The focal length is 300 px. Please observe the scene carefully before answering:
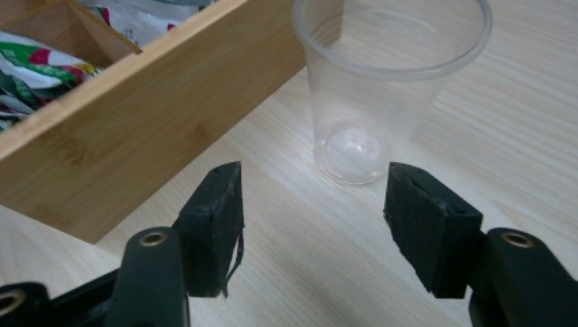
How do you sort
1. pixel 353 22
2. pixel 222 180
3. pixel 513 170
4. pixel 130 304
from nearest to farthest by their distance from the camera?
pixel 130 304 → pixel 222 180 → pixel 353 22 → pixel 513 170

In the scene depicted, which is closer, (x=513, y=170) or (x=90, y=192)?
(x=90, y=192)

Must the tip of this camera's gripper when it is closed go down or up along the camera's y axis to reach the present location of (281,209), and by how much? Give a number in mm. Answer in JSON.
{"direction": "down", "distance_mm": 20}

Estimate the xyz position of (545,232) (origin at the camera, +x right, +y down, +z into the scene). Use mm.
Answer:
(136, 37, 156)

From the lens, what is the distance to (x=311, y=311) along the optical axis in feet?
0.47

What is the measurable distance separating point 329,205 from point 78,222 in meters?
0.13

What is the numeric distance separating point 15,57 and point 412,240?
187mm

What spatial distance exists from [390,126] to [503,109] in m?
0.13

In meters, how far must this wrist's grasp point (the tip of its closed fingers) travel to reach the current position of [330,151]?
0.04

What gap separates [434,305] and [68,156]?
0.584 feet

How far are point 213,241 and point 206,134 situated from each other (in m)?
0.12

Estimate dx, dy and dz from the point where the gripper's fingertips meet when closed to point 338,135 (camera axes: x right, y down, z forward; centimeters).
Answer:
(1.4, -1.9, 2.3)

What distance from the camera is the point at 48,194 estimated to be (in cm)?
12.6

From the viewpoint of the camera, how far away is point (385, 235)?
15.9 cm

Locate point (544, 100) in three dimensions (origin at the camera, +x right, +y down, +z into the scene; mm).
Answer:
(175, -43, 201)

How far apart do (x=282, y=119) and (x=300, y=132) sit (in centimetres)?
1.7

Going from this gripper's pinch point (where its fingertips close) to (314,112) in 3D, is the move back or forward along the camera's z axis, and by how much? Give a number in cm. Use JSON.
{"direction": "forward", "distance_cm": 2.9}

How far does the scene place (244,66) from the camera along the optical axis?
17.7 cm

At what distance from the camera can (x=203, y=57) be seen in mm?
150

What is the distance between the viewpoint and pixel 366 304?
0.466ft

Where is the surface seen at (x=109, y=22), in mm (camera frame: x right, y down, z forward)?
(-102, -81, 168)

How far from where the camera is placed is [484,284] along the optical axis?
2.59 inches

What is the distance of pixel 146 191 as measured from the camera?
0.562ft

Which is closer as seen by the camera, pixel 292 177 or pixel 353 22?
pixel 353 22

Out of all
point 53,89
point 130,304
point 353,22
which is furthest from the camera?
point 353,22

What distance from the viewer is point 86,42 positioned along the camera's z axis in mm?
174

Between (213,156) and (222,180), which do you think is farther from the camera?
(213,156)
